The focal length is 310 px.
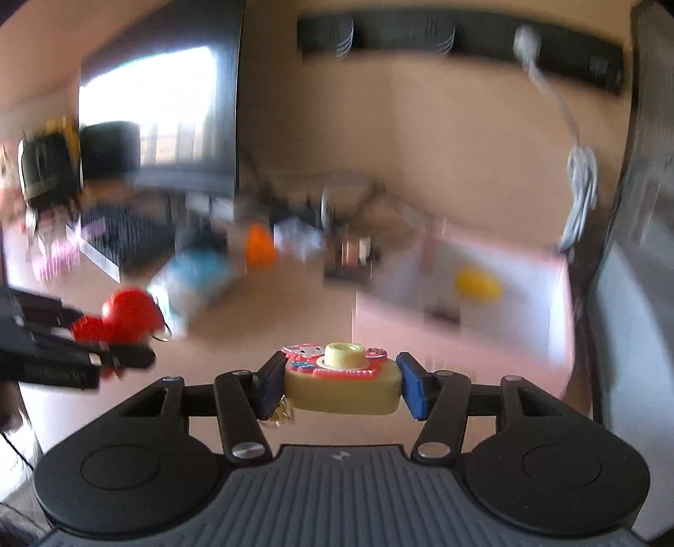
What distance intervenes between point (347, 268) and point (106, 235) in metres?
0.470

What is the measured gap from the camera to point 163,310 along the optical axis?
12.73 inches

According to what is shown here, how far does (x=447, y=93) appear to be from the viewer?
14.47 inches

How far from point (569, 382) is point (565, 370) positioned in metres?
0.099

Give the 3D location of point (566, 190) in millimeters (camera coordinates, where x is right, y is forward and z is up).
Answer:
(314, 347, 135)

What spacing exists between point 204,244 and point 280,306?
5.79 inches

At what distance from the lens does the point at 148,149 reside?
52.8cm

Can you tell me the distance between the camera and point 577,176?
0.315 m

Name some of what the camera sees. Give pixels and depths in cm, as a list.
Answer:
- open pink box (464, 312): 35.4 cm

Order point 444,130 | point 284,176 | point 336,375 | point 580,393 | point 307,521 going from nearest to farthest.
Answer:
point 307,521, point 336,375, point 580,393, point 444,130, point 284,176

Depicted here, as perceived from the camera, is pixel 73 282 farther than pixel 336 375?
Yes

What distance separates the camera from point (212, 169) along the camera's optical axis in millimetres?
468

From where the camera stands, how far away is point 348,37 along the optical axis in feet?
1.156

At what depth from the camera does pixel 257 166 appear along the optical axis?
59.8cm

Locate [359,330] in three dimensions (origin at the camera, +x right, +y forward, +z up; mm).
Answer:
(16, 293, -40)

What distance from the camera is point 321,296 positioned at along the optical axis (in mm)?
389

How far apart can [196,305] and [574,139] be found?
53.0 centimetres

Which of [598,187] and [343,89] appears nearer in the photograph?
[598,187]
